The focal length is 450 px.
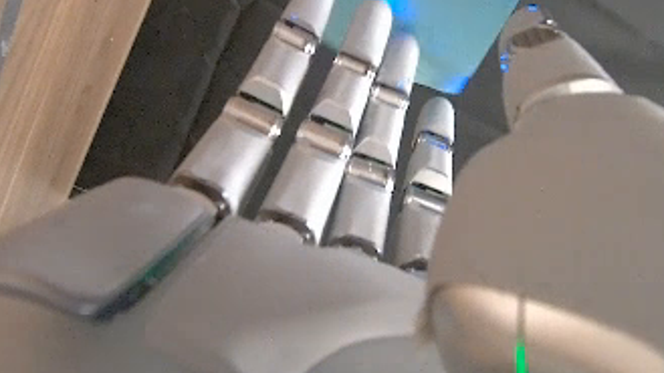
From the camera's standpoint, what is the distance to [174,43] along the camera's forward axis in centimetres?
60.2

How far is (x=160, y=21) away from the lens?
58.8cm

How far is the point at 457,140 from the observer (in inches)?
25.11

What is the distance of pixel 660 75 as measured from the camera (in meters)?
0.564

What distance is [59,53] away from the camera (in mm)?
419

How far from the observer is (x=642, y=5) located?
52.1 cm

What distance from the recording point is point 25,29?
0.348 metres

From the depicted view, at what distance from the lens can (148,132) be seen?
0.671 metres
